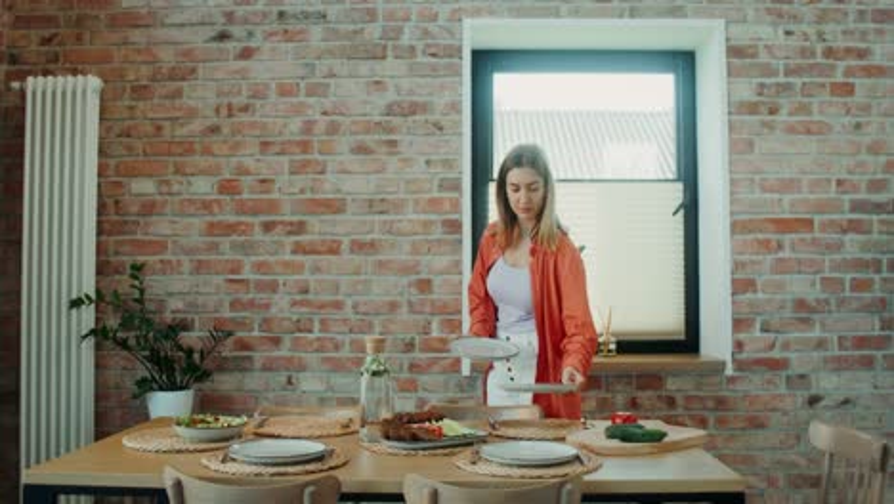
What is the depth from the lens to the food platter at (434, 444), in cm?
217.2
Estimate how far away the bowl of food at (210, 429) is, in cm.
224.7
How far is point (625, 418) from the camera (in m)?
2.414
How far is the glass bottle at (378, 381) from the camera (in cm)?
233.9
